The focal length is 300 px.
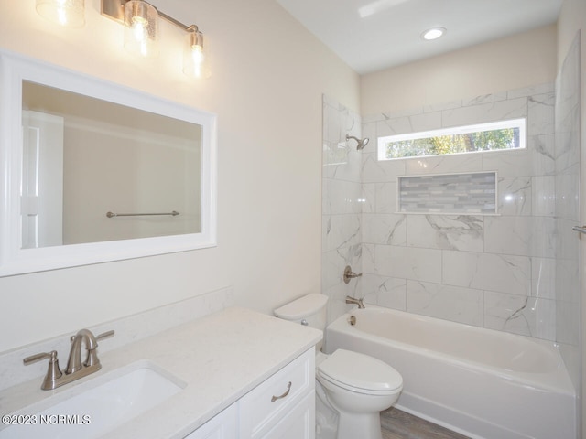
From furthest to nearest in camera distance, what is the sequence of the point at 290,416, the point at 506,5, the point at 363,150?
the point at 363,150 > the point at 506,5 > the point at 290,416

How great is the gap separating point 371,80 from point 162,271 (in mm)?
2676

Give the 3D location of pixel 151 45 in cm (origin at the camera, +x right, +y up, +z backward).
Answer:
(-55, 67, -114)

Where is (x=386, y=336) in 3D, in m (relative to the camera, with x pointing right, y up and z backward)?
(0.87, -1.08, -2.73)

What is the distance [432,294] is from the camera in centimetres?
264

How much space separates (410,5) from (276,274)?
77.2 inches

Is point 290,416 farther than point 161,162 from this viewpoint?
No

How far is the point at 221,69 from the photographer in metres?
1.52

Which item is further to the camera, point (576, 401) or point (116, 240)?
point (576, 401)

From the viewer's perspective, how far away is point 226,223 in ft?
5.14

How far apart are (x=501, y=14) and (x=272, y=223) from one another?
2.12 meters

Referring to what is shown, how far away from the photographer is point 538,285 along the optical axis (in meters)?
2.21

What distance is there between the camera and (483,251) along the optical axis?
2424 millimetres

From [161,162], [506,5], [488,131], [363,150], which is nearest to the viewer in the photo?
[161,162]

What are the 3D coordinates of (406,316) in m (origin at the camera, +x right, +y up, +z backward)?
(1.03, -0.88, -2.67)

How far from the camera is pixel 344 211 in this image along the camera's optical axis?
2713 millimetres

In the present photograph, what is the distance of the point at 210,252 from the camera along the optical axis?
4.85 ft

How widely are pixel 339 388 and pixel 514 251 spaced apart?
175cm

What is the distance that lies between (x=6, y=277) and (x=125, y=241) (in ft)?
1.15

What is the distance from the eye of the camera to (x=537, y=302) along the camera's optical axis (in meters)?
2.21

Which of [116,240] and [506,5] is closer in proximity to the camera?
[116,240]

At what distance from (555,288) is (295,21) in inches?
105

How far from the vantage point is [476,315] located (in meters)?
2.45
